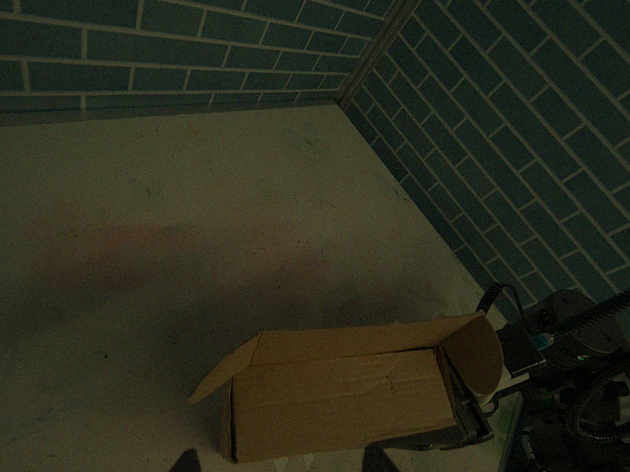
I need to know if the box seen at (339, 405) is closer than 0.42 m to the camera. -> Yes
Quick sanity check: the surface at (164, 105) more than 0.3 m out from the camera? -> Yes
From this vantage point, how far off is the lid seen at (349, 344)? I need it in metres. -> 0.230 m
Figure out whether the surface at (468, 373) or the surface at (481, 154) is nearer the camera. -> The surface at (468, 373)
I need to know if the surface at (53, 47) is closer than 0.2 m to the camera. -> No
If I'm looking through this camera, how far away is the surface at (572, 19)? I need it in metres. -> 0.654 m
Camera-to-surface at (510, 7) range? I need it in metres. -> 0.697 m
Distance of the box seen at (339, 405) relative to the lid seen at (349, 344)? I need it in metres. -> 0.046 m
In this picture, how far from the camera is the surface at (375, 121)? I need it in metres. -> 0.901 m
